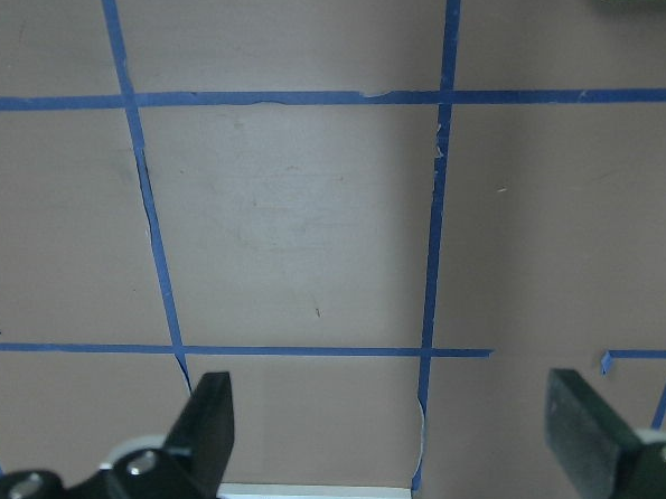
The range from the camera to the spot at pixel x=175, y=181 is 43 cm.
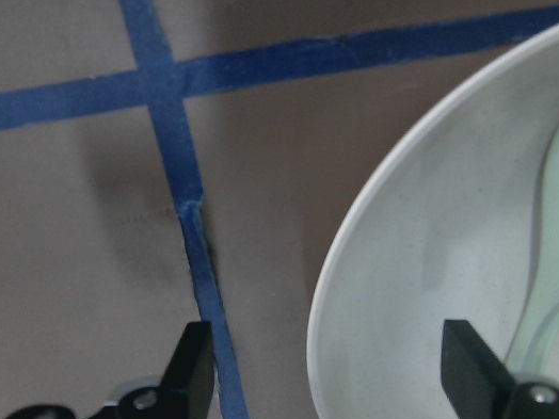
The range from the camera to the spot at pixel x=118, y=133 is 14 cm.
